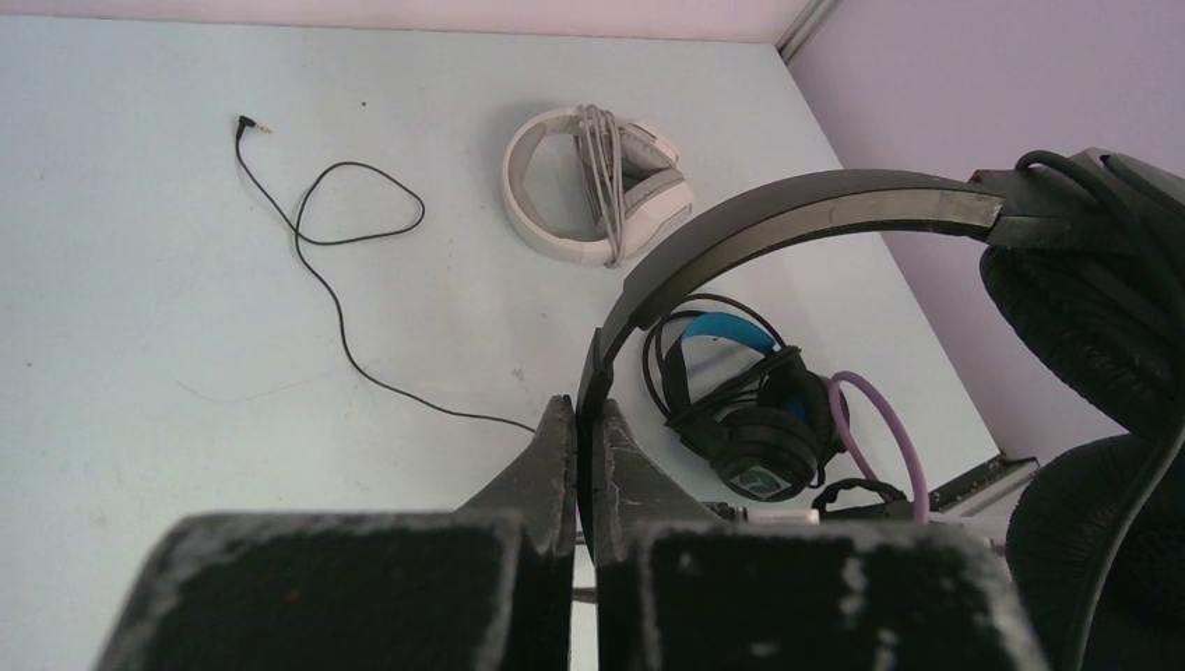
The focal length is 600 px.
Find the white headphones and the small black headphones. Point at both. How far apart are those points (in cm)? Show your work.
White headphones: pixel (639, 157), depth ≈ 63.3 cm
Small black headphones: pixel (759, 425), depth ≈ 56.4 cm
Offset in the image plane ≈ 29.3 cm
Depth offset = 63.3 - 56.4 = 6.9 cm
Straight-line distance = sqrt(offset in the image plane^2 + depth offset^2) = sqrt(29.3^2 + 6.9^2) = 30.1 cm
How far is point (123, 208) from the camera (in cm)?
50.0
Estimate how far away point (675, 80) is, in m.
0.837
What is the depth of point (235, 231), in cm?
52.8
